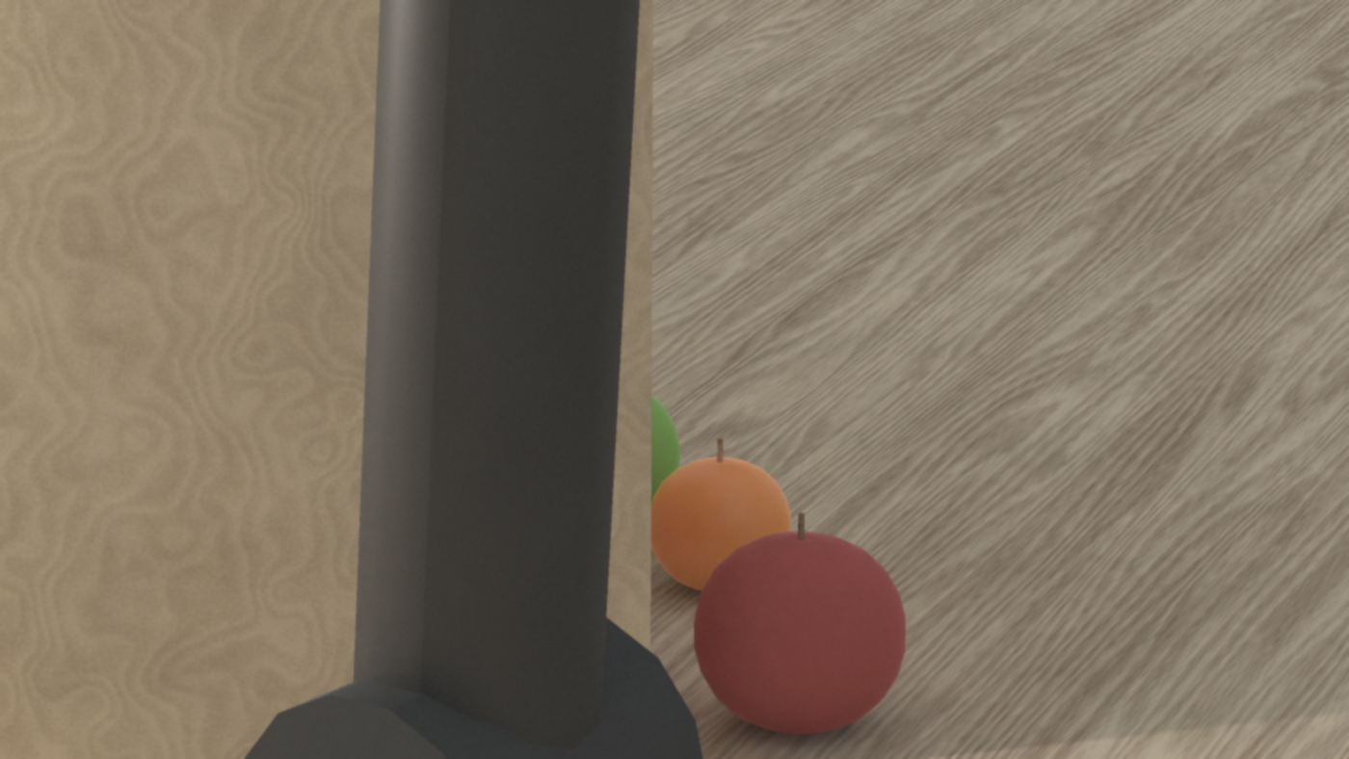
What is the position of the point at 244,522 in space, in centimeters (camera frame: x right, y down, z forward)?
(-15.7, 5.2, 198.2)

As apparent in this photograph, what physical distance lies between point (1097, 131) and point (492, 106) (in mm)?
1539

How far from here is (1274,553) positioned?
7.669 feet

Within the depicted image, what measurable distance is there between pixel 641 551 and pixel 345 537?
0.369 ft

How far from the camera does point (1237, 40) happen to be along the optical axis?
334.0cm

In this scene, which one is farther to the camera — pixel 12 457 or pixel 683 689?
pixel 683 689

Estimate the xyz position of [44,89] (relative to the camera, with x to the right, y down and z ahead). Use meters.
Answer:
(-0.222, -0.102, 1.921)

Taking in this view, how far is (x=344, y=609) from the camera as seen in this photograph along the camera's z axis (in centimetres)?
200.1

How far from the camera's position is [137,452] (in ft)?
6.45

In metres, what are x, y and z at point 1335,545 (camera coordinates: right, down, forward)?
(0.285, 0.072, 2.349)

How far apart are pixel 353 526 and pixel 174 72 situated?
0.604 feet

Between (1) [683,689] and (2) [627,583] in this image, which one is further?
(1) [683,689]

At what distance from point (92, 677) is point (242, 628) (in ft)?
0.19

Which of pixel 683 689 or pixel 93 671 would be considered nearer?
pixel 93 671

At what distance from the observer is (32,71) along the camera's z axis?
75.51 inches

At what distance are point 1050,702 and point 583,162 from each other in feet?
1.97

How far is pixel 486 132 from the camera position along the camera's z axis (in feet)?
5.24

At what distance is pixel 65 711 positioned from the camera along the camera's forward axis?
78.12 inches

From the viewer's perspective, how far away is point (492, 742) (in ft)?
5.41

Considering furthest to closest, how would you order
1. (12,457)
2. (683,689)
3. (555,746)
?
(683,689)
(12,457)
(555,746)

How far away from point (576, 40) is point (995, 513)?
2.722ft

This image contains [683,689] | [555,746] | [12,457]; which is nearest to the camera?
[555,746]

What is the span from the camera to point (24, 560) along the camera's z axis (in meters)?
1.97
